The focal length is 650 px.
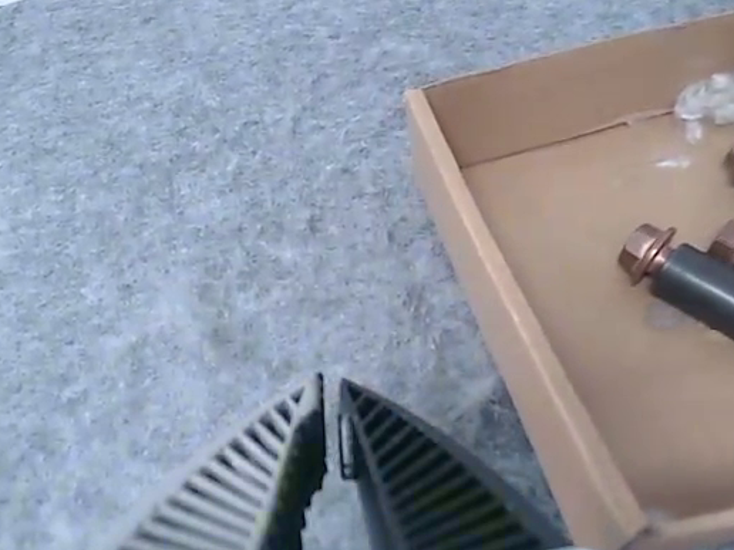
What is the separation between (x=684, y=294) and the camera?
21.1 centimetres

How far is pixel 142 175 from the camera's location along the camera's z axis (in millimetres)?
312

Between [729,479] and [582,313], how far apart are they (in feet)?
0.225

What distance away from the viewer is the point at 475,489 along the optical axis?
0.097m

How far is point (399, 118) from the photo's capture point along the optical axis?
316 mm

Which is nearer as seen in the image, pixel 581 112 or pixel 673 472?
pixel 673 472

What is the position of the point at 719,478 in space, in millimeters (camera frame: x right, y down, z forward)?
(105, 60, 190)

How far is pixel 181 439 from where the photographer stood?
0.743 feet

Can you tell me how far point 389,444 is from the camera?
110 millimetres

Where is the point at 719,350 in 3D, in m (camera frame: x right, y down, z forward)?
(0.117, 0.025, 0.214)

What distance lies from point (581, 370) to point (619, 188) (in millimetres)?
86

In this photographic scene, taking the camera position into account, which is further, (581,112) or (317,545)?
(581,112)

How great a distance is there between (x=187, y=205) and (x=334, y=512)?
6.41 inches

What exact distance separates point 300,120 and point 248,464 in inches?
9.64

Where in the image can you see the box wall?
[505, 327]

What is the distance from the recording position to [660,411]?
20.5cm

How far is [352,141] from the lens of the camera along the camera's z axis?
0.309 meters
